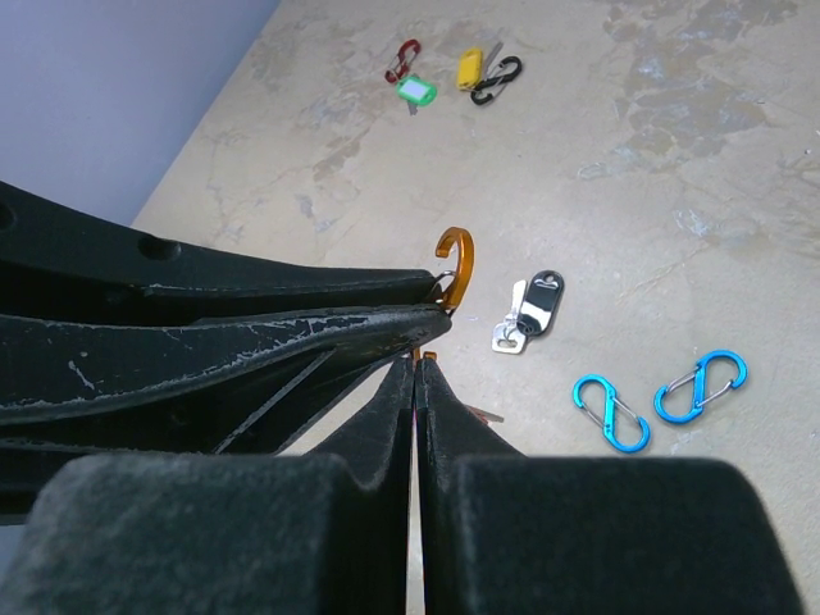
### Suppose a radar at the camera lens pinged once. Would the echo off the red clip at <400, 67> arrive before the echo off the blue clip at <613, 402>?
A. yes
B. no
B

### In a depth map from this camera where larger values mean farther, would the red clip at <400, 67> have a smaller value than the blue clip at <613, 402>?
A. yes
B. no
B

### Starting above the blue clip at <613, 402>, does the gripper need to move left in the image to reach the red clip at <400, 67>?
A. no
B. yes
B

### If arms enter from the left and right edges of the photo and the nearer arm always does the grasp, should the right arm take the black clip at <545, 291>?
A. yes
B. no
A

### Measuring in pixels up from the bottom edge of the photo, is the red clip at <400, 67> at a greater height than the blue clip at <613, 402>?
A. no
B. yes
B

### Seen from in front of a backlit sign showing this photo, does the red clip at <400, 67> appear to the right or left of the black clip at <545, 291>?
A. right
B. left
B

